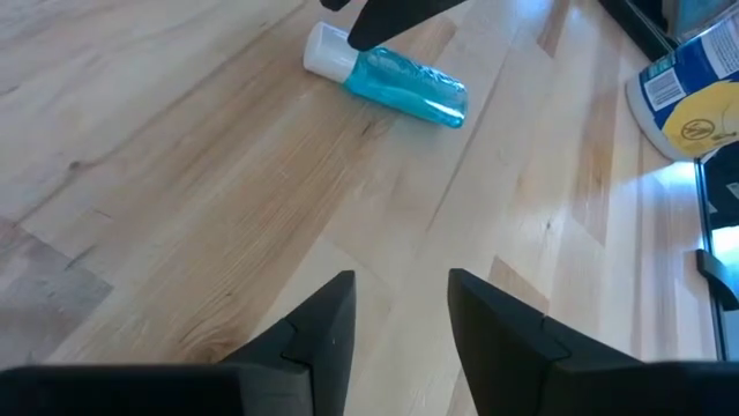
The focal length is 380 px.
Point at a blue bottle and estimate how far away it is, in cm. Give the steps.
Location: (378, 74)
Edge pixels: (307, 45), (466, 110)
Size in the image = √((466 − 307)² + (110 − 45)²) = 172 px
Physical size ≈ 8.9 cm
Distance = focal length × physical size / size in the image = 380 × 8.9 / 172 = 19.7 cm
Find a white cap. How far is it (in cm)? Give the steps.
Location: (329, 57)
Edge pixels: (307, 43), (354, 62)
Size in the image = √((354 − 307)² + (62 − 43)²) = 51 px
Physical size ≈ 2.3 cm
Distance = focal length × physical size / size in the image = 380 × 2.3 / 51 = 17.1 cm
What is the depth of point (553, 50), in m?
0.345
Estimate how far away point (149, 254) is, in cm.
12.3
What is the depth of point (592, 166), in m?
0.302
